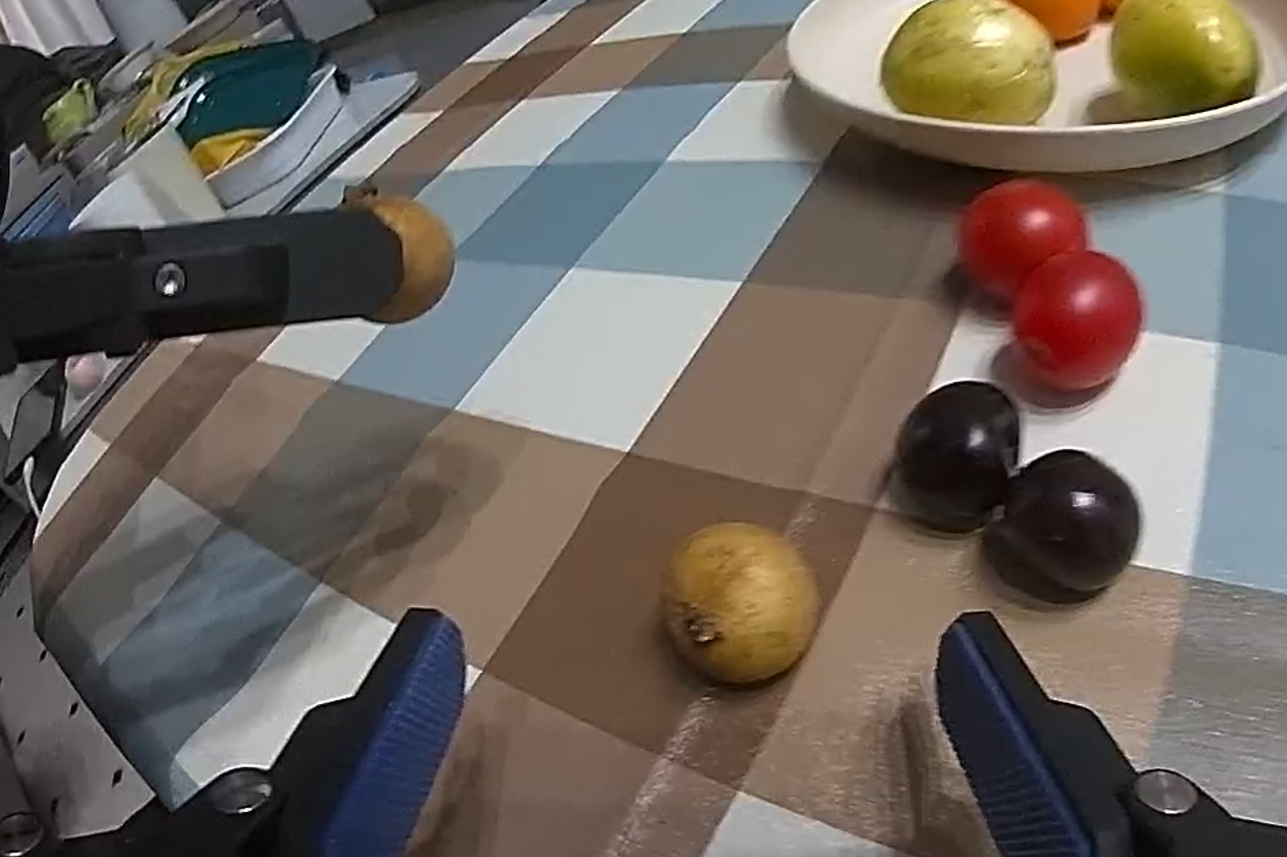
The physical width of the small brown fruit located at [737, 595] comes out to 2.7 centimetres.
The red tomato located at [1078, 313] sits 15.8 centimetres from the camera.
From the lens, the small brown fruit located at [737, 595] is about 13.8 centimetres away.
